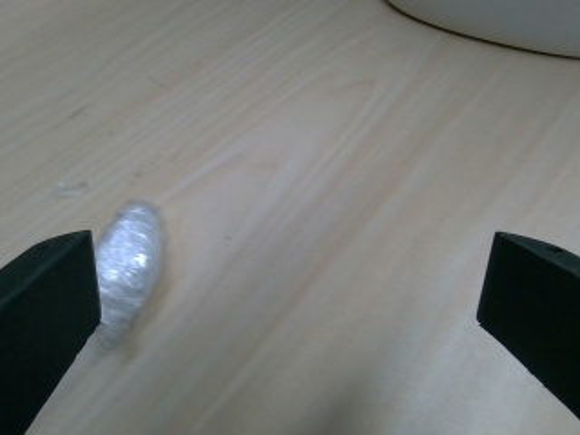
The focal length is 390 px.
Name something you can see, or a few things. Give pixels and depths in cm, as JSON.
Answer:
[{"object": "wad", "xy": [131, 260], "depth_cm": 14.4}]

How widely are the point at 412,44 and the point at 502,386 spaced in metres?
0.19

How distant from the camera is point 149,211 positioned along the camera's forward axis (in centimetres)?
15.8

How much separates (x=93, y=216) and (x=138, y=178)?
0.091 ft

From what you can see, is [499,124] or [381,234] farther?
[499,124]

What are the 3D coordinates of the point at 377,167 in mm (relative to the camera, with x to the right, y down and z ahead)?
(42, -24, 194)

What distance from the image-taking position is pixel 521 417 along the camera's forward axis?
140 millimetres

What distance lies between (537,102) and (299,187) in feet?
0.46

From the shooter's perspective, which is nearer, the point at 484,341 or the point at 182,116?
the point at 484,341

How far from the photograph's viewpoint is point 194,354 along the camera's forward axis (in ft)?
0.47

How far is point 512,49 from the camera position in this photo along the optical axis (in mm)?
244

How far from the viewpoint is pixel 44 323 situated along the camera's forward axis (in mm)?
63

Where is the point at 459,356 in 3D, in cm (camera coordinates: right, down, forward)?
(6.2, 5.1, 15.0)

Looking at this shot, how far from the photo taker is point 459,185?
7.49 inches

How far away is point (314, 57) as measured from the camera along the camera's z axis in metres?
0.23

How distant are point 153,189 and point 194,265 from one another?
46 mm

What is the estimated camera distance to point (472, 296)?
16.2 cm

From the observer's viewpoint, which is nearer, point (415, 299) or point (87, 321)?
point (87, 321)
